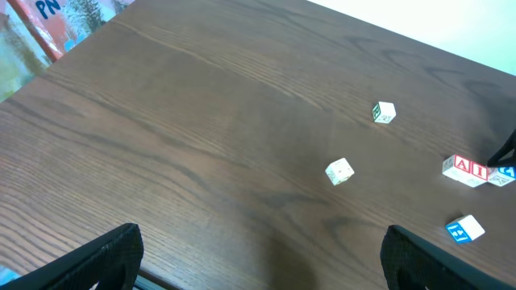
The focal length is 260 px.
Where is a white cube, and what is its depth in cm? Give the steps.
Position in the image: (339, 171)
Edge pixels: (329, 177), (349, 165)
Apparent size = √((349 − 329)² + (177 − 165)²) = 23 px
True size ≈ 3.8 cm
Distance = focal length × true size / apparent size = 260 × 3.8 / 23 = 43.0 cm
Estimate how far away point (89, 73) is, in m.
0.500
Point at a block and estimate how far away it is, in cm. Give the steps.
Position in the image: (464, 229)
Edge pixels: (453, 237), (477, 221)
Apparent size = √((477 − 453)² + (237 − 221)²) = 29 px
True size ≈ 4.3 cm
Distance = focal length × true size / apparent size = 260 × 4.3 / 29 = 38.6 cm
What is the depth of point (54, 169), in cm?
39.9
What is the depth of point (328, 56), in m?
0.603
